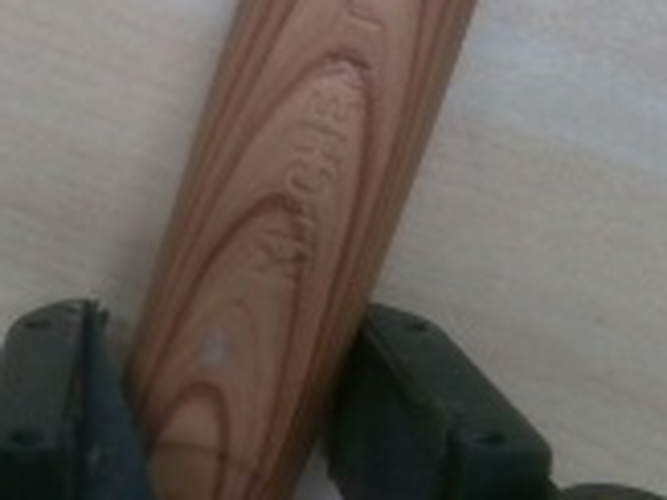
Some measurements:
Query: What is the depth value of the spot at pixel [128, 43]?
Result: 109 millimeters.
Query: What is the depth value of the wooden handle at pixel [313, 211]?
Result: 86 millimeters.
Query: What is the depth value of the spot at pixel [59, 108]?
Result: 108 millimeters.
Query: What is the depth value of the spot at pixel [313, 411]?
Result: 91 millimeters.
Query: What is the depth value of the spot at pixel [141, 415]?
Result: 87 millimeters.
